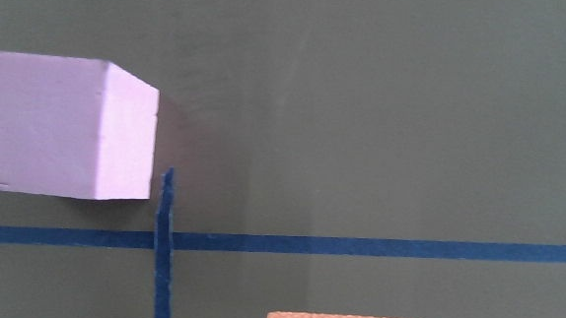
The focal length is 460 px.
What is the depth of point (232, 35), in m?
0.253
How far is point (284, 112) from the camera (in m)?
0.254
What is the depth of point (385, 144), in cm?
25.3
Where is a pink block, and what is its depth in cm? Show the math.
Pixel: (69, 126)
Opposite edges: (69, 197), (81, 58)
Size in the image = sqrt((81 - 69)**2 + (197 - 58)**2) = 140 px
Actual size ~ 5.9 cm
Depth = focal length * actual size / size in the image = 460 * 5.9 / 140 = 19.4 cm
